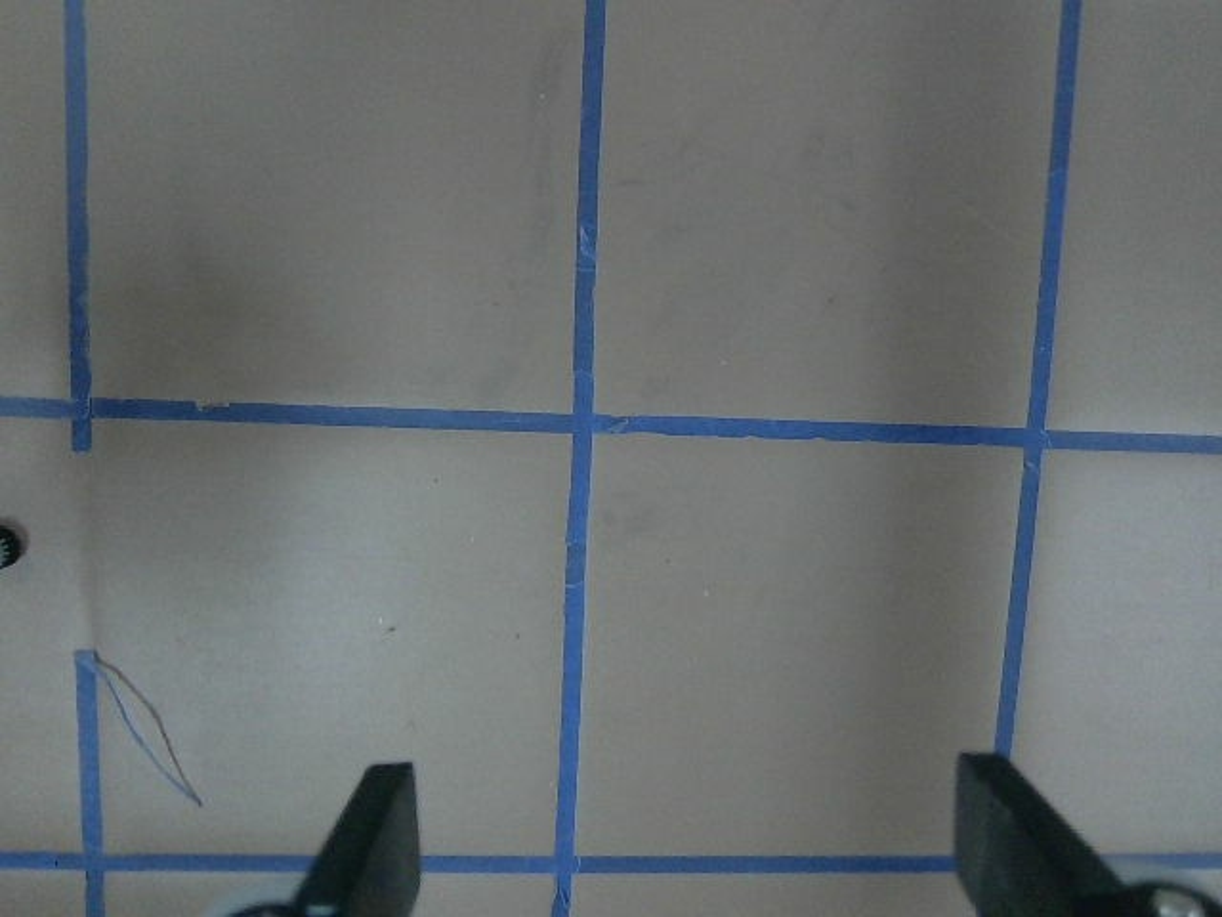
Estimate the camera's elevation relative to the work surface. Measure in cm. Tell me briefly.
The camera is at 45.4 centimeters.
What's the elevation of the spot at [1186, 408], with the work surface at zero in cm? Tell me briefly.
It's 0.0 centimeters up.
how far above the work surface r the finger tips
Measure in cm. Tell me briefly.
I'd estimate 30.3 centimeters.
